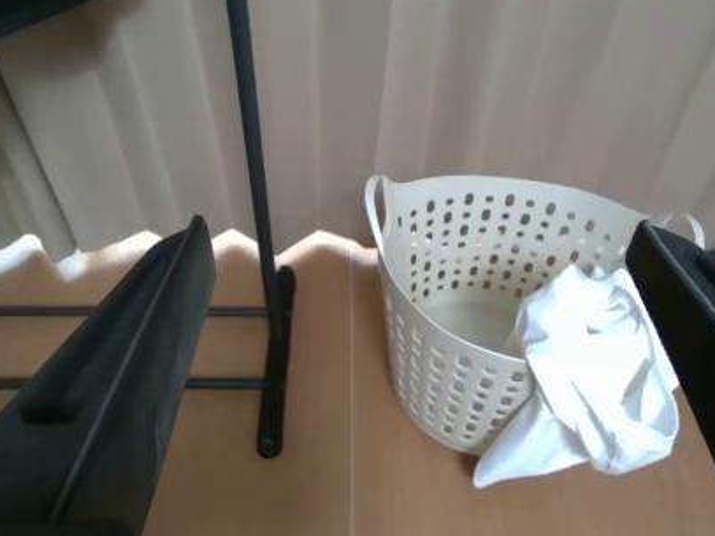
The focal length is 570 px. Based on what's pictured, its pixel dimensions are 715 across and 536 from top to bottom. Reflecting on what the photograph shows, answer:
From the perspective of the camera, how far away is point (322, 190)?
1220 mm

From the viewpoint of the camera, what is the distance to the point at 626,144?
109.0 cm

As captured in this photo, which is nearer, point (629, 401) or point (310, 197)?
point (629, 401)

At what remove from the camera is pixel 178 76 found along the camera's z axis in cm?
99.6

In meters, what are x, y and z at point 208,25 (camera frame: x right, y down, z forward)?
(-0.250, -0.406, 0.951)

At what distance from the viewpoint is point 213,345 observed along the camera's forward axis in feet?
3.553

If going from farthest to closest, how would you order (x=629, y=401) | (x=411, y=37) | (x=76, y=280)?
1. (x=76, y=280)
2. (x=411, y=37)
3. (x=629, y=401)

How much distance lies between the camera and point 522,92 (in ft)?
3.285

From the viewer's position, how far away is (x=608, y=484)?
91.3 centimetres

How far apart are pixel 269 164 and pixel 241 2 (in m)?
0.502

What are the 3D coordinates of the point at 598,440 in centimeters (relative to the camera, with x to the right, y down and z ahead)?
(29.6, 21.2, 67.7)

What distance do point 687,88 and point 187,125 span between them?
36.42 inches

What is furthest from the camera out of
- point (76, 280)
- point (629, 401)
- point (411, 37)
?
point (76, 280)

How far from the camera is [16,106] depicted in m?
0.959

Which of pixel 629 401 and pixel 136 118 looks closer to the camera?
pixel 629 401

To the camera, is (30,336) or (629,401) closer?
(629,401)

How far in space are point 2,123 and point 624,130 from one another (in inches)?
44.39

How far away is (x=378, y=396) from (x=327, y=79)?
0.584 metres

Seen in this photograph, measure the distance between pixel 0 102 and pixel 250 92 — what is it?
0.543 metres

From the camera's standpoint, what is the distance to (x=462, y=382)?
746 millimetres

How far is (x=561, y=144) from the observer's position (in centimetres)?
108.7

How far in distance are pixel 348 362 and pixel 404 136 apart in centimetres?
44.4

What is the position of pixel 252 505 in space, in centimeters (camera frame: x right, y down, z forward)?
(-16.3, 36.7, 87.1)
